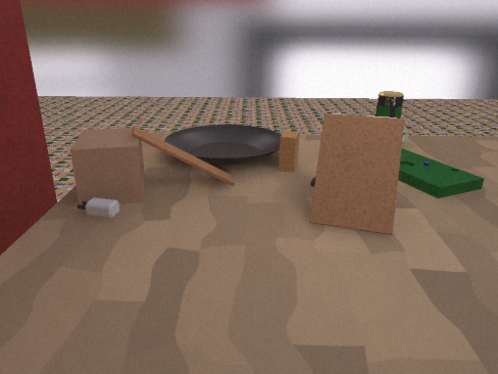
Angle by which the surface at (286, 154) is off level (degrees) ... 90
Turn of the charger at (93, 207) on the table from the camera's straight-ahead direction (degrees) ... 78
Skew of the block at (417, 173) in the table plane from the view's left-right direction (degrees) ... 65
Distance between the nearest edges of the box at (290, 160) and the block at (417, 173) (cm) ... 13
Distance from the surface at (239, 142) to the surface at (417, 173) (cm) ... 41
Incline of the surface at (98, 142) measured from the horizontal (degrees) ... 0
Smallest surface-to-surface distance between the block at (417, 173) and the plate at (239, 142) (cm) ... 16
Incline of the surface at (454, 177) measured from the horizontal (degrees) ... 0
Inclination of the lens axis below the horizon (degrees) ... 23
